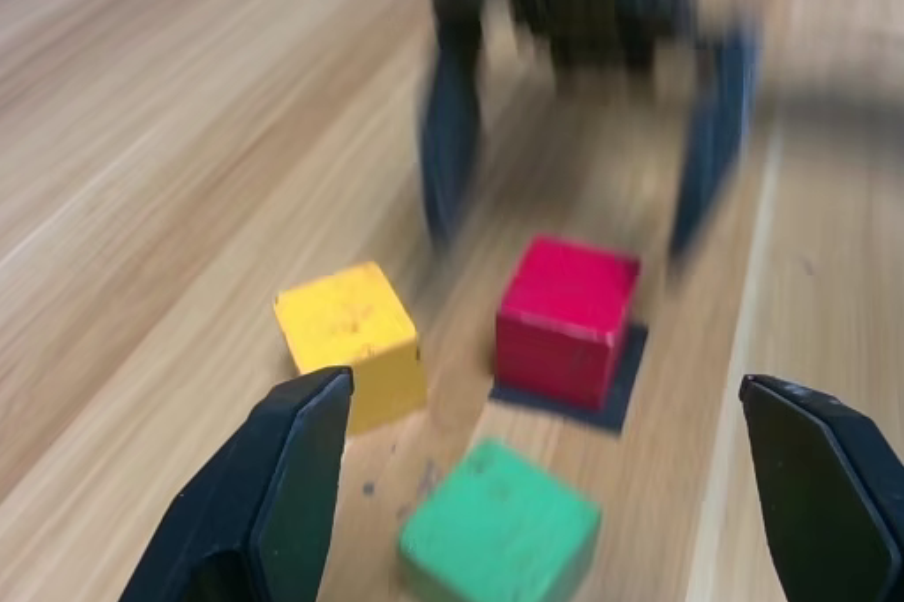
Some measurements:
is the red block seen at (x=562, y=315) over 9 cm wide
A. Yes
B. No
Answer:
B
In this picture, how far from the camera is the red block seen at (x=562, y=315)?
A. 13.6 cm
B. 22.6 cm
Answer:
B
